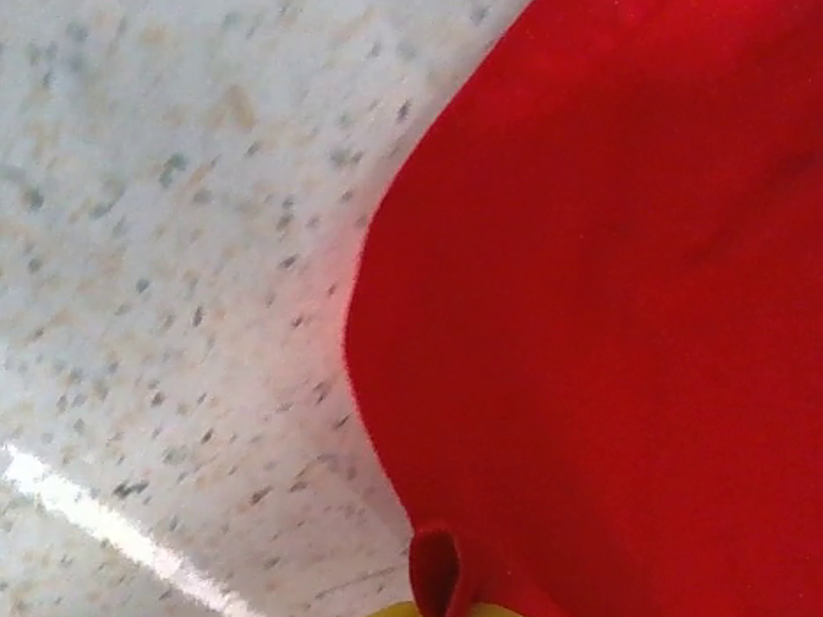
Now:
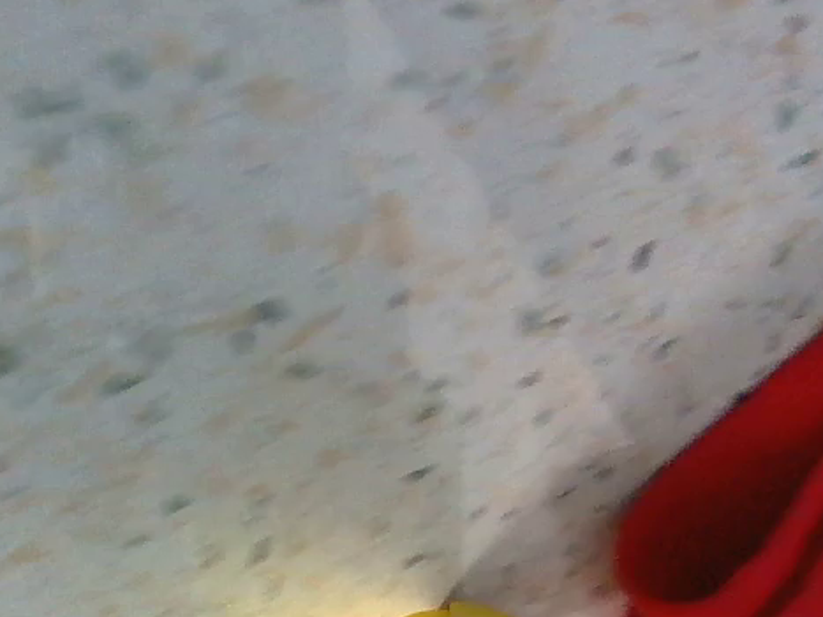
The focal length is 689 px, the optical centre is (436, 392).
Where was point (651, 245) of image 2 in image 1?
[408, 104]
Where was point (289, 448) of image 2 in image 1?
[204, 246]
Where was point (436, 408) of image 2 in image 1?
[290, 218]
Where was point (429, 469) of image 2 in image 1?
[293, 259]
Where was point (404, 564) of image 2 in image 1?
[291, 325]
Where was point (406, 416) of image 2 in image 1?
[272, 224]
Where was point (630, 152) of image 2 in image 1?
[379, 47]
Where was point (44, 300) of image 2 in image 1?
[53, 162]
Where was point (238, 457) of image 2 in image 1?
[174, 253]
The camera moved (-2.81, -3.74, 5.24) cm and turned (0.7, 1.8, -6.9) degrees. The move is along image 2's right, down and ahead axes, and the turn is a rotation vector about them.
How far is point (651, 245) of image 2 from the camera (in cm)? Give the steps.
Same point in image 1: (408, 104)
Lens distortion: small
With the camera's turn undone = (408, 104) rotated by (-0.7, -1.8, 6.9) degrees = (421, 111)
Shift in x = 421 - 651 = -230 px
Pixels from centre = 421 - 436 = -15 px
Depth = (focal length * move right - pixels from centre * move ahead) / shift = (689 * (-2.81) - (-15) * 5.24) / (-230) = (-1936.09 - (-78.6)) / (-230) = -1857.49 / (-230) = 8.1 cm
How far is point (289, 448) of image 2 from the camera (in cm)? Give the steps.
Same point in image 1: (204, 246)
Lens distortion: small
With the camera's turn undone = (204, 246) rotated by (-0.7, -1.8, 6.9) degrees = (199, 225)
Shift in y = 225 - 448 = -223 px
Pixels from centre = 225 - 392 = -167 px
Depth = (focal length * move down - pixels from centre * move ahead) / shift = (689 * (-3.74) - (-167) * 5.24) / (-223) = (-2576.86 - (-875.08)) / (-223) = -1701.78 / (-223) = 7.6 cm
